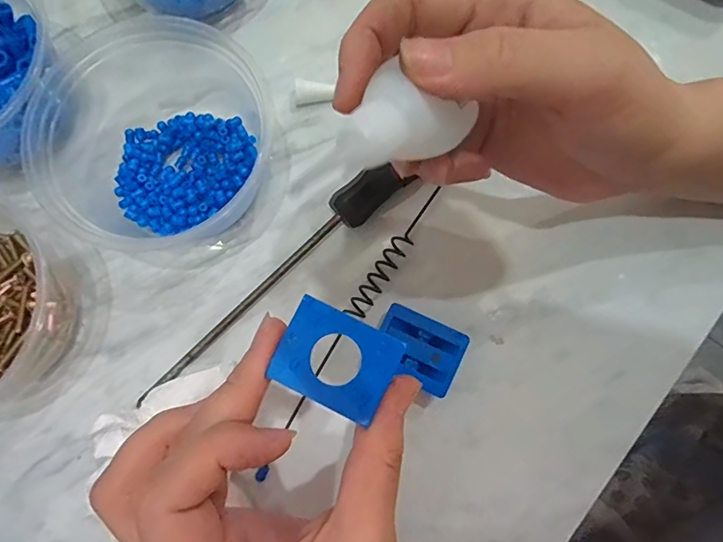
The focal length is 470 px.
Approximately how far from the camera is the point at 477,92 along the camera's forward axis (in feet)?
0.468

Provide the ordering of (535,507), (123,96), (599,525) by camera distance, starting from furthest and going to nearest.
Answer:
(599,525) > (123,96) > (535,507)

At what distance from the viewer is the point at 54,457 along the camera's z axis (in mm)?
246

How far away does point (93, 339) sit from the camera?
0.261m

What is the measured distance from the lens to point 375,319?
0.258 metres

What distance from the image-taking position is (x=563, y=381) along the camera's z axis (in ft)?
0.819

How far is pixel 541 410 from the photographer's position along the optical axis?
0.247 m

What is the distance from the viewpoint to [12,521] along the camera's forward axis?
0.238m

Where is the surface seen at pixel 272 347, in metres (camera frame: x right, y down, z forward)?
(-0.031, 0.027, 0.162)

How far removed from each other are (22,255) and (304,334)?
0.189m

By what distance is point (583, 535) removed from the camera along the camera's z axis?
0.357 m

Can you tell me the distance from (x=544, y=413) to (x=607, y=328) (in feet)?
0.192

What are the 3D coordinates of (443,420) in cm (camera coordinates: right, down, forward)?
(4.4, 8.0, 25.0)

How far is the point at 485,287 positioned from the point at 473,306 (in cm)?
1.3

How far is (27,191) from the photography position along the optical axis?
263 millimetres

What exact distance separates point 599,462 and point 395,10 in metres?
0.232

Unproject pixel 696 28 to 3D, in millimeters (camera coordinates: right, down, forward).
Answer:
(209, -152, 291)

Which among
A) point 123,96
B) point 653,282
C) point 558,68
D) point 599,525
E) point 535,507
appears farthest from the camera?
point 599,525

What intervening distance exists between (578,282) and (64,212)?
0.297 metres

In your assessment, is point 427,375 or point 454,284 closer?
point 427,375

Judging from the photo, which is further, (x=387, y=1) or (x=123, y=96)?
(x=123, y=96)

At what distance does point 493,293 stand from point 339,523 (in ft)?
0.492

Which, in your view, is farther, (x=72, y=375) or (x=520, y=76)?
(x=72, y=375)
